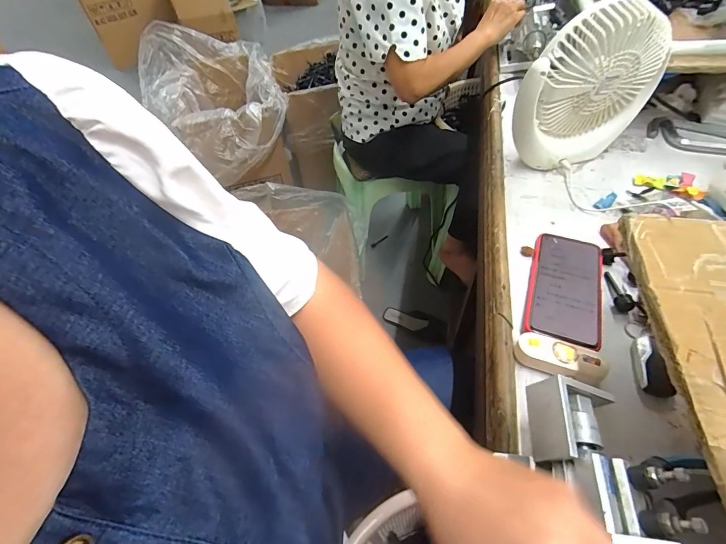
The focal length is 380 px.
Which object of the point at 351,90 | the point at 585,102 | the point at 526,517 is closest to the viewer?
the point at 526,517

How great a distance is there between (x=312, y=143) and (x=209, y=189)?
1291 millimetres

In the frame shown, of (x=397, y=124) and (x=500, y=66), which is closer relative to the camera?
(x=500, y=66)

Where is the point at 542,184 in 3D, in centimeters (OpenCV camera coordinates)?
(27.2, -13.2, 57.0)

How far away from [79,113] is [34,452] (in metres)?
0.153

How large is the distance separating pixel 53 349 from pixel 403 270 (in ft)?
4.133

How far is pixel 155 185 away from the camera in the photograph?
20.8 cm

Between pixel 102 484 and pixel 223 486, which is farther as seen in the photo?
pixel 223 486

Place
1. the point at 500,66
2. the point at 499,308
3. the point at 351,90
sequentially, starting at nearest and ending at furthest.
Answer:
the point at 499,308 < the point at 500,66 < the point at 351,90

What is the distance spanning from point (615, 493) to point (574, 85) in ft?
1.521

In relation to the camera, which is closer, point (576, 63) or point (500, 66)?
point (576, 63)

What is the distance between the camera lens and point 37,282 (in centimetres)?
15.9

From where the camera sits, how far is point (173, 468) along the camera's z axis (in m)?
0.188

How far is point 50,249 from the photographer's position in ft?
0.542

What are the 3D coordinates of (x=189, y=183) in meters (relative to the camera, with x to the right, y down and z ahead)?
(-0.098, -0.050, 0.213)

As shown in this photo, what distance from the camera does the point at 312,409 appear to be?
10.58 inches

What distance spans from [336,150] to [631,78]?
2.516 ft

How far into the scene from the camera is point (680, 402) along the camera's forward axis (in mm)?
370

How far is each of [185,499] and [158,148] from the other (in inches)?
7.02

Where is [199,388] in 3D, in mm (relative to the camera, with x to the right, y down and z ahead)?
(-84, 60, 194)

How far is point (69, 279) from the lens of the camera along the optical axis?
16.6cm

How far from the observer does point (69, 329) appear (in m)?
0.165

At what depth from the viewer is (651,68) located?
49.0cm
